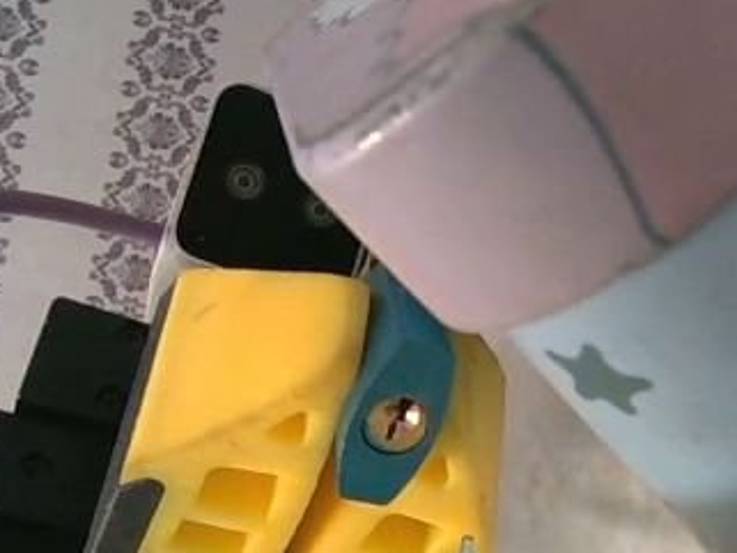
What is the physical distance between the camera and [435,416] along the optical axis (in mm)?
113

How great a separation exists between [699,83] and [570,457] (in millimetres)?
298

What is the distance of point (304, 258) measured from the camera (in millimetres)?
210

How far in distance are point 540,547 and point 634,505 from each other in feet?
0.254

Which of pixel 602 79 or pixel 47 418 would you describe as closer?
pixel 602 79

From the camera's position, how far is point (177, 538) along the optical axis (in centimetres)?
13.2

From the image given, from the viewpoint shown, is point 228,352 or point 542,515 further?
point 542,515

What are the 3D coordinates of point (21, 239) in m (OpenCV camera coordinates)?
(-0.274, -0.027, 0.748)

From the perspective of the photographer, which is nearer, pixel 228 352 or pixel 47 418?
pixel 228 352

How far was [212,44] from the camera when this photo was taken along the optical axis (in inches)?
31.35

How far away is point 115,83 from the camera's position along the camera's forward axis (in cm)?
77.7

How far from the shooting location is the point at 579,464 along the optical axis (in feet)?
1.044

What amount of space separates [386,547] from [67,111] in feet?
2.301

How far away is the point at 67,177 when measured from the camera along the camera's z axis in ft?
2.497

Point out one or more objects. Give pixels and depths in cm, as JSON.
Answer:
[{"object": "small blue padlock", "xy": [393, 421], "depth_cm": 11.4}]

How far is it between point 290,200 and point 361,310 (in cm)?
9.6

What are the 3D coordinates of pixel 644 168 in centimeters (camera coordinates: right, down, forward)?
(1.5, -0.6, 4.9)

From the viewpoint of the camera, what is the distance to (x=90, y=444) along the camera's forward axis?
176mm
